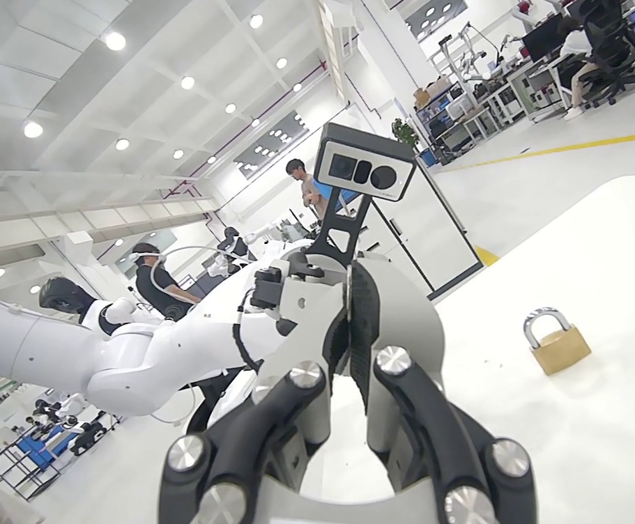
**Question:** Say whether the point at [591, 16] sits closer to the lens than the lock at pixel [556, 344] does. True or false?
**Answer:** False

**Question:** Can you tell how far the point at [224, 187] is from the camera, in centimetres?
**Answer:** Roughly 666.1 cm from the viewpoint.

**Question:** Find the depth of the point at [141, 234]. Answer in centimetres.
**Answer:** That's 626.5 cm.

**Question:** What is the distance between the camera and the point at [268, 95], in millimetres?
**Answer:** Looks like 6307 mm.

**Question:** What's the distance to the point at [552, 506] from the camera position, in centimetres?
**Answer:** It's 19.7 cm away.

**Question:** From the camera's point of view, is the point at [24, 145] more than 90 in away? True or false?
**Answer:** True

